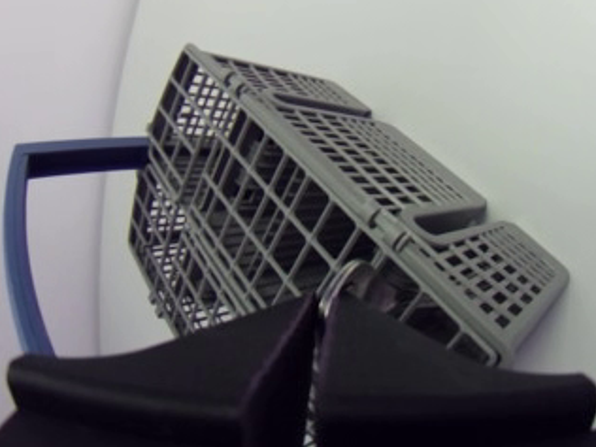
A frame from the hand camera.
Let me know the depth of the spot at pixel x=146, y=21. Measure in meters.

It's roughly 0.533 meters from the lens.

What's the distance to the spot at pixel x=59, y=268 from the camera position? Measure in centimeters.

It's about 67.6 centimeters away.

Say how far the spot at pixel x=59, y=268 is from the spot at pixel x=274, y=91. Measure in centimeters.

About 63.8 centimeters apart.

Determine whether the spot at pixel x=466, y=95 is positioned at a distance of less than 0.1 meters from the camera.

No.

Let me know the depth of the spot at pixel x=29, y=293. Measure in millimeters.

I'd estimate 139 millimeters.

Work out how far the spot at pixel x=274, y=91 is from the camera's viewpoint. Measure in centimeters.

That's 21.4 centimeters.

